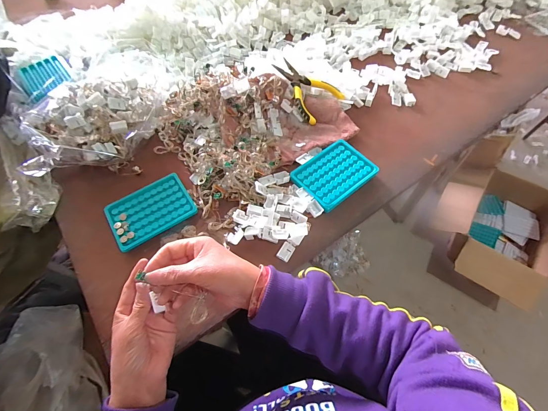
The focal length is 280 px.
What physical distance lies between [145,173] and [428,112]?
59.1 centimetres

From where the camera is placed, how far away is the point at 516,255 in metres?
1.149

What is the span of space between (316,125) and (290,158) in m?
0.099

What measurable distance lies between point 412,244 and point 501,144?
520mm

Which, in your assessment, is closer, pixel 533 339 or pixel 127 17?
pixel 127 17

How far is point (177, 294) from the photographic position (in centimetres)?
31.6

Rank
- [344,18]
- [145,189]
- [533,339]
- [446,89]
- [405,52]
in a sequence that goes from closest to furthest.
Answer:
[145,189] → [446,89] → [405,52] → [344,18] → [533,339]

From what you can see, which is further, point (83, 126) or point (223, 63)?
point (223, 63)

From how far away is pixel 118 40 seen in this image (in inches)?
27.88

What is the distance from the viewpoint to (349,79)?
2.068ft

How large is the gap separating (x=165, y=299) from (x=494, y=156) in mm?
1365

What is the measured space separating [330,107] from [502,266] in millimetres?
927

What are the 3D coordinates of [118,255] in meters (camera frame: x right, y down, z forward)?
(-0.246, 0.079, 0.442)

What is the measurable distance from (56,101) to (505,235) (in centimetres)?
155.4

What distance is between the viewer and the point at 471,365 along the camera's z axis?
0.251 meters

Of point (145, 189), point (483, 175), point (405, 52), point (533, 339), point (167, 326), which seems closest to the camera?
point (167, 326)

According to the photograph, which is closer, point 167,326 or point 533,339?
point 167,326

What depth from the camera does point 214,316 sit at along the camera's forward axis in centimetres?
39.6

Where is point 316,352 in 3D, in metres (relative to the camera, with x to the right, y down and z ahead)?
(0.047, 0.163, 0.311)

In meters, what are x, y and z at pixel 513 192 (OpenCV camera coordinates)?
(1.042, -0.055, 1.243)

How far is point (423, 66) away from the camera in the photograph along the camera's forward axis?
67.1 cm

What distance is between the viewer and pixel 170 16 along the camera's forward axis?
72.6cm

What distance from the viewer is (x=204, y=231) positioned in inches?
18.32
